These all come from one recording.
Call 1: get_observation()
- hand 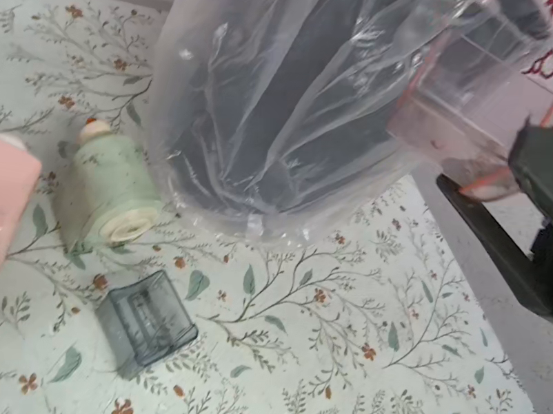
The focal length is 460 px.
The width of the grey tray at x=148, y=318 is 2.7 inches.
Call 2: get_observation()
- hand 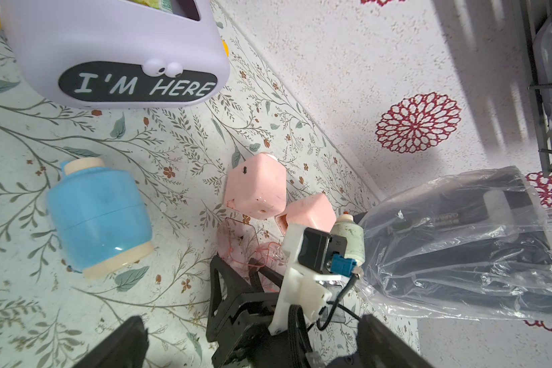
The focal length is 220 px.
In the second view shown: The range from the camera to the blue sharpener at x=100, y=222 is 5.7 inches.
